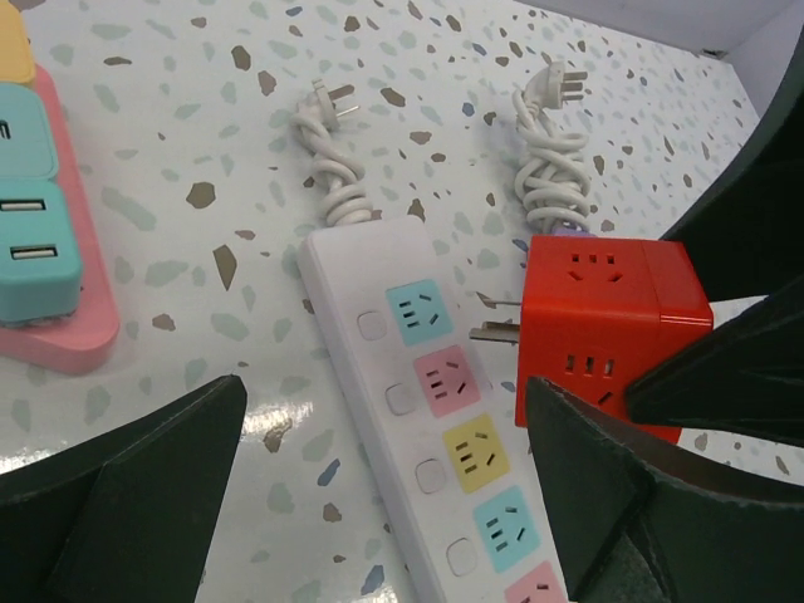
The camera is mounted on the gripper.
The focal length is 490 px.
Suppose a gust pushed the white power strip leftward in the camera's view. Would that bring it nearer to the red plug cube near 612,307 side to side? no
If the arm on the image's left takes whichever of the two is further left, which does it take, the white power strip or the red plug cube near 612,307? the white power strip
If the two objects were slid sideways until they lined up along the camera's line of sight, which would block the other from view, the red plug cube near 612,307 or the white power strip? the red plug cube
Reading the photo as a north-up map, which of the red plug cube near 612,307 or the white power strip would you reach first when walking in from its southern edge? the white power strip
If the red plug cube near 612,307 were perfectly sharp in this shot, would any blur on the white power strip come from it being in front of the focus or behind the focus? behind the focus
